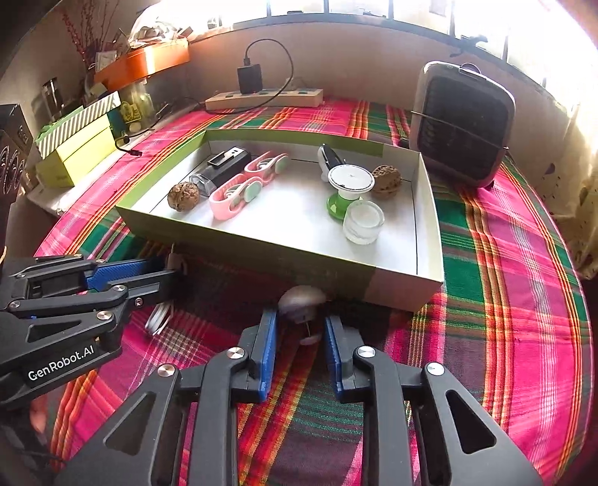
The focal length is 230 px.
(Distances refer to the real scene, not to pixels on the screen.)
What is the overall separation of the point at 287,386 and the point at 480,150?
0.274m

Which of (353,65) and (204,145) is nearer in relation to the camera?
(204,145)

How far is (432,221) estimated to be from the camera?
13.0 centimetres

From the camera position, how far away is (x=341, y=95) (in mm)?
440

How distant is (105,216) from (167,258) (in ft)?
0.522

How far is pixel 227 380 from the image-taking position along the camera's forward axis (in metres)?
0.064

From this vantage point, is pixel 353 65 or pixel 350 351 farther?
pixel 353 65

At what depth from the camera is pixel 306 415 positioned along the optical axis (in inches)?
3.68

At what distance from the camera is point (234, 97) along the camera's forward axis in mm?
398

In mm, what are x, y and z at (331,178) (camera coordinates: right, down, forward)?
(24, -52, 158)

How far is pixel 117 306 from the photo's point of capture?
8.0 cm

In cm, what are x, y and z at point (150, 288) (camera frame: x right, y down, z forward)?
(-8.2, 2.1, 10.9)

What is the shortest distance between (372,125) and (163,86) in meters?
0.524

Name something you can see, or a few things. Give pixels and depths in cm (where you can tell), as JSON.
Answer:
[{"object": "clear jar", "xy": [363, 221]}, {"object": "box", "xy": [404, 288], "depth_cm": 10.9}, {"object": "green-and-white stand", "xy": [346, 187], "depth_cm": 15.1}, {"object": "power strip", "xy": [264, 98], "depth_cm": 38.4}, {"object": "dark heater", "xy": [464, 123], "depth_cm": 16.4}]

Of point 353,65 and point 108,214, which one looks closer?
point 108,214

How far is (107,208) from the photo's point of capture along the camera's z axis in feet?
0.704

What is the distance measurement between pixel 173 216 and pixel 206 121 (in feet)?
0.959

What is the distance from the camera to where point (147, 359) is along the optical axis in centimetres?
11.0
